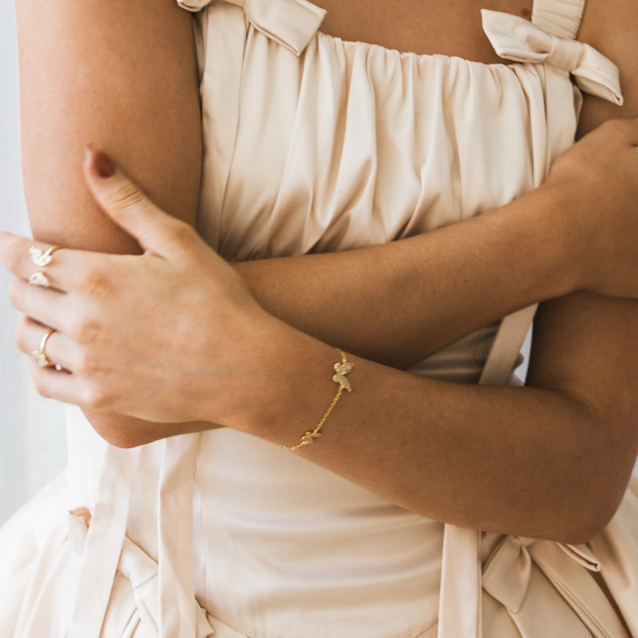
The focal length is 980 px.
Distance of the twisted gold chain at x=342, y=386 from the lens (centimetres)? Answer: About 53 cm.
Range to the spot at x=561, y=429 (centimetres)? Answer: About 60 cm.
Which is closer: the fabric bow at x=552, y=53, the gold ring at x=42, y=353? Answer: The gold ring.
